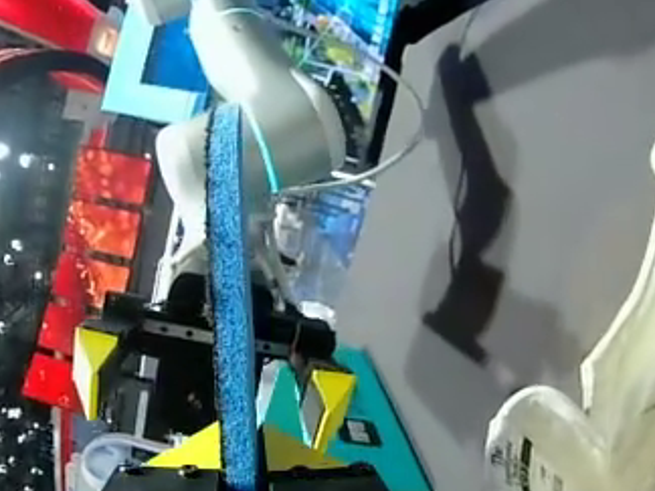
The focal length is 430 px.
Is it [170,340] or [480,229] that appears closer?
[170,340]

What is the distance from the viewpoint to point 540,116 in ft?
1.313

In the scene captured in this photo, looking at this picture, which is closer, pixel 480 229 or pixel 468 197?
pixel 480 229

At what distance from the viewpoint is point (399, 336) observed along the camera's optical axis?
24.92 inches

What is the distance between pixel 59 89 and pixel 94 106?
67.5 cm

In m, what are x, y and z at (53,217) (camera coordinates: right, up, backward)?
(-4.368, 0.516, -5.878)

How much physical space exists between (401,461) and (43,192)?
7140mm

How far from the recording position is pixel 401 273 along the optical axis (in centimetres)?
68.7

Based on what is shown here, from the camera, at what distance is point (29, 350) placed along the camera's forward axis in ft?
19.360

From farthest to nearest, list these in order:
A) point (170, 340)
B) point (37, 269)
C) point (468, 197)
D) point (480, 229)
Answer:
point (37, 269) → point (468, 197) → point (480, 229) → point (170, 340)

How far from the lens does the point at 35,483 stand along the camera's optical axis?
538.1cm

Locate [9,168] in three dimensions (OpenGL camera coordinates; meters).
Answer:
(-4.481, 1.190, -4.823)

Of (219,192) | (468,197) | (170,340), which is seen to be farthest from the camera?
(468,197)

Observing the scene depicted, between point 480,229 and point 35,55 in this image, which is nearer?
point 480,229

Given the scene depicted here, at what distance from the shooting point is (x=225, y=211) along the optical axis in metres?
0.088

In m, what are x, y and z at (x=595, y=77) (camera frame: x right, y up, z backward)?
(0.252, 0.155, -0.317)

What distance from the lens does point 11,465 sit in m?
4.913

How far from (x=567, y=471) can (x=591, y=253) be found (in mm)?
210

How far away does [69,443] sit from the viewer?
603.9cm

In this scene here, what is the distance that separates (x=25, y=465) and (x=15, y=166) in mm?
5102

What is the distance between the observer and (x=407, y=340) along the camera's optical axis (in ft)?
1.979

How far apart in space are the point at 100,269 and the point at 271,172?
6.850m

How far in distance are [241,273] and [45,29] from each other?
6314mm
